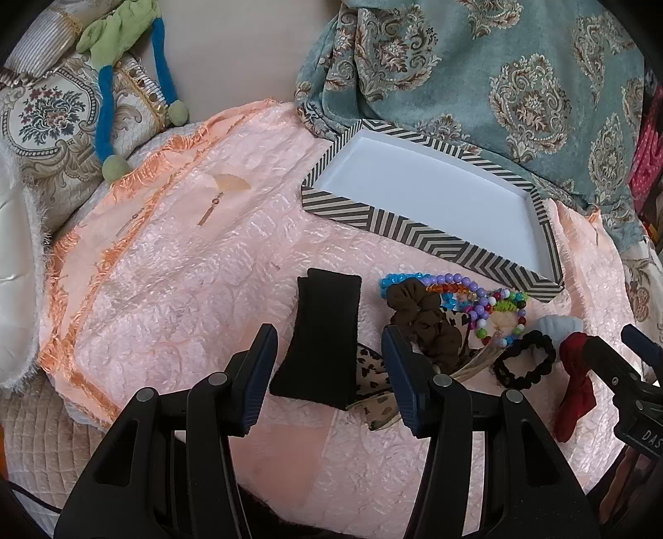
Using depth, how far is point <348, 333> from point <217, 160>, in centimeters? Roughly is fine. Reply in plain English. Point <217, 160> lies at a distance from point <348, 333> of about 34 centimeters.
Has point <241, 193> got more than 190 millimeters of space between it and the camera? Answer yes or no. yes
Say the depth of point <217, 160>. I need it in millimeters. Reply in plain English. The camera is separated from point <217, 160> by 352 millimeters.
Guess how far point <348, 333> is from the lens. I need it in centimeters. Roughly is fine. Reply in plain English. In this image, the depth of point <348, 333> is roughly 18 centimeters.
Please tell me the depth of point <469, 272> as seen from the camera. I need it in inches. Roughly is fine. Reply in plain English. Relative to the camera, point <469, 272> sits at a depth of 10 inches.
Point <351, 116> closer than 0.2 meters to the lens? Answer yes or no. no
